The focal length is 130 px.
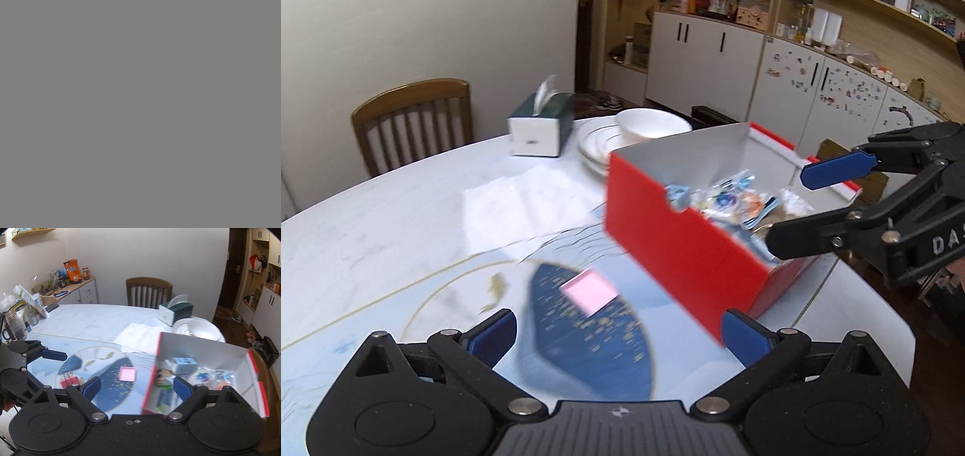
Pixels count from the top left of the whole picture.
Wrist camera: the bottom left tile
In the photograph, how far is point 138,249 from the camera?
0.92m

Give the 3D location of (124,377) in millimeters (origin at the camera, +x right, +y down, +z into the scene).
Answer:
(-37, 82, 353)

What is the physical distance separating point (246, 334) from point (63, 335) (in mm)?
2549

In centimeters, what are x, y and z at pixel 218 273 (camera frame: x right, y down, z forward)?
(73.9, -68.7, 89.3)

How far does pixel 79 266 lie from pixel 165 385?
1.44 metres

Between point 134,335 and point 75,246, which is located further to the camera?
point 75,246

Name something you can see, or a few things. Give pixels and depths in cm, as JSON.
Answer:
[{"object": "small blue carton", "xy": [184, 364], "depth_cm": 31.9}]

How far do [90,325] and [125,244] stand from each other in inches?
35.88

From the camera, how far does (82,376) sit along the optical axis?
1.158ft

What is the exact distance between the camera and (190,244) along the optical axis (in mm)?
791

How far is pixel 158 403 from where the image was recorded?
0.928 ft

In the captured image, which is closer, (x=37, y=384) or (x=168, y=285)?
(x=37, y=384)

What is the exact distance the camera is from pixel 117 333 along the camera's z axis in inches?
19.76

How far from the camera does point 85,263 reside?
1.08 metres

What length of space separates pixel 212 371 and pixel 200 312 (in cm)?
105.0

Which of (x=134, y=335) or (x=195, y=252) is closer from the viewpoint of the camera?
(x=134, y=335)

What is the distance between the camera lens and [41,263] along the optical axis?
73.0cm

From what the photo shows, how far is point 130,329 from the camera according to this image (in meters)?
0.52
